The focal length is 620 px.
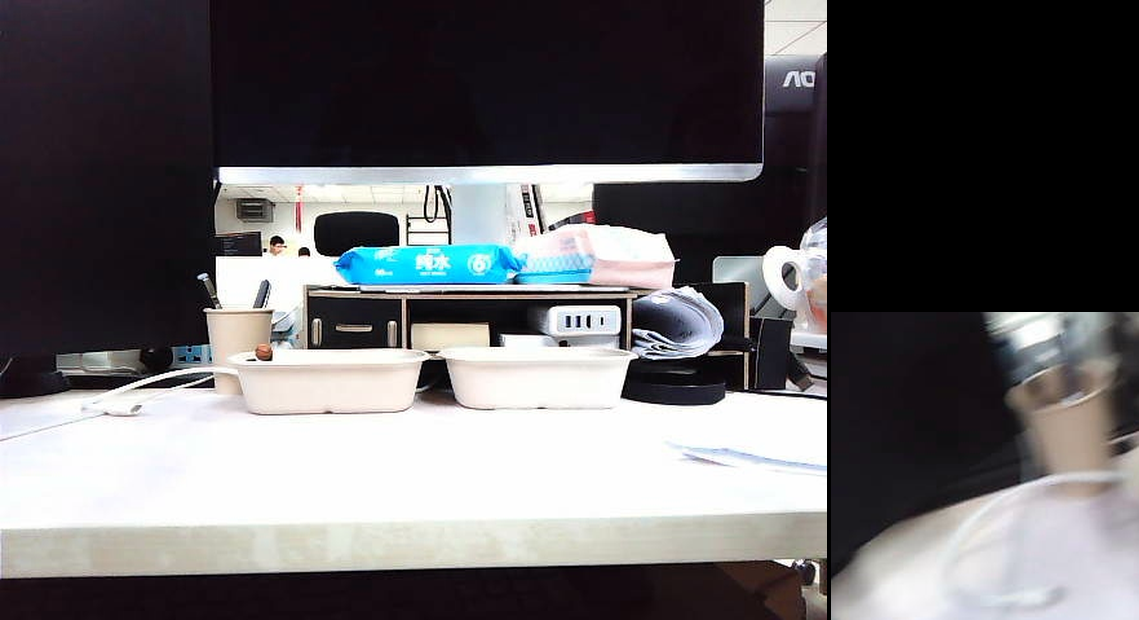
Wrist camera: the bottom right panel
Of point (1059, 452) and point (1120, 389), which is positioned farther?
point (1120, 389)

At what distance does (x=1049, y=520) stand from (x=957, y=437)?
9.8cm

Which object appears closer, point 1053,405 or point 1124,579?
point 1124,579

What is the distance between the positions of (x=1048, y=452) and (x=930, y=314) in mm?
140

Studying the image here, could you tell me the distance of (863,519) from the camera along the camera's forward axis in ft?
1.491

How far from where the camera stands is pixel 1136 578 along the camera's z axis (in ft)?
1.343

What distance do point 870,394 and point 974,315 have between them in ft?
0.332

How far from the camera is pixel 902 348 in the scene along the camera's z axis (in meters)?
0.441

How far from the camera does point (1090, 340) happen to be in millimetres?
673

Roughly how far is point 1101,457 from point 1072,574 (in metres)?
0.114

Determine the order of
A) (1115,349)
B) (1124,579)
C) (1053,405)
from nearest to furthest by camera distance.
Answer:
(1124,579), (1053,405), (1115,349)

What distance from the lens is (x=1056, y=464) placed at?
19.85 inches

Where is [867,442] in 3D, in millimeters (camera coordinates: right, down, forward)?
(-80, -15, 441)

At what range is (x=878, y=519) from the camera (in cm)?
46.3

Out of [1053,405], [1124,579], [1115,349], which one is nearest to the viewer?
[1124,579]

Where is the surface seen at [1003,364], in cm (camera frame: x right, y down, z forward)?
(1.6, -8.0, 50.2)

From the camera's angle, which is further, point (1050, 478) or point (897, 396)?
point (1050, 478)

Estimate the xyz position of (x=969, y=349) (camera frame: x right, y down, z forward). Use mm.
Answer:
(-11, -87, 477)

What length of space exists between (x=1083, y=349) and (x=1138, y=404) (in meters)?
0.135

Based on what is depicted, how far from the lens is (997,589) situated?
1.450 feet

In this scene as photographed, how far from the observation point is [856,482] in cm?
44.3

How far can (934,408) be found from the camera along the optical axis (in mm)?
469

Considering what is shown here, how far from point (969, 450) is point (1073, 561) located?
0.126 m
